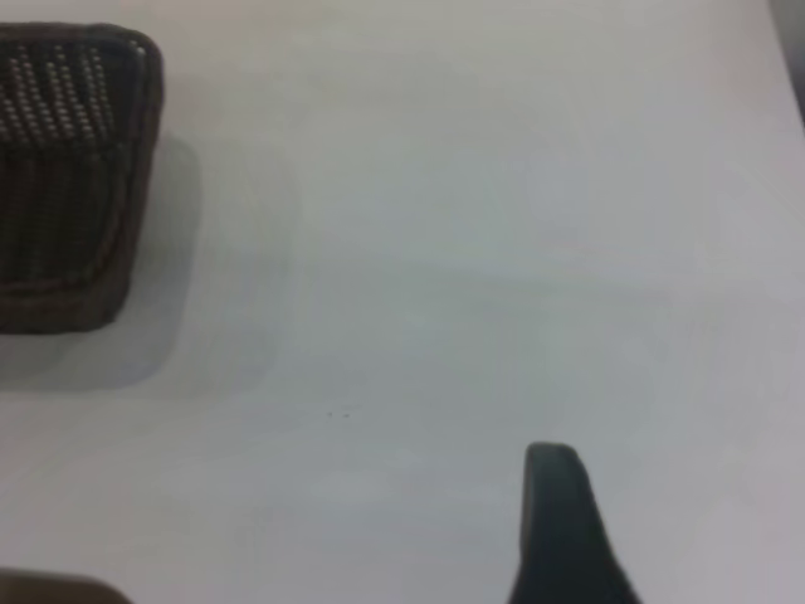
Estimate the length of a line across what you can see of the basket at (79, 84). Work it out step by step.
Real size ≈ 18.1 cm
Edges: (81, 27), (81, 330)
Size in the image = 330 - 27 = 303 px
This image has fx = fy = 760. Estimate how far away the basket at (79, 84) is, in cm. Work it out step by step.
Depth = focal length * real size / size in the image = 760 * 18.1 / 303 = 45.4 cm
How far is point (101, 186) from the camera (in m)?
0.522
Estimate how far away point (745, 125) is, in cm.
58.5
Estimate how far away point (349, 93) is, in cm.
58.8
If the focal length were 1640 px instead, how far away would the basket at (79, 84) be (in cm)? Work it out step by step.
Depth = focal length * real size / size in the image = 1640 * 18.1 / 303 = 98.0 cm
